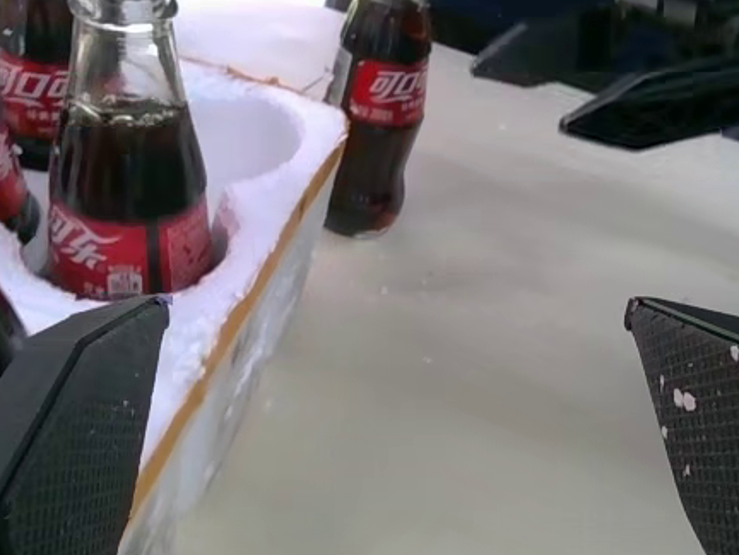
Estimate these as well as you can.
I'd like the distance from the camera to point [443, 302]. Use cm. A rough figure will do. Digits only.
38
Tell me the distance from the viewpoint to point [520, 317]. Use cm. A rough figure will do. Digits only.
38
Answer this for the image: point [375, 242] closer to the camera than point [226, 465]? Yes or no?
No
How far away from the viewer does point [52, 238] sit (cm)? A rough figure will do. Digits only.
22
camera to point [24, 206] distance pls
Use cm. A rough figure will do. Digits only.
24
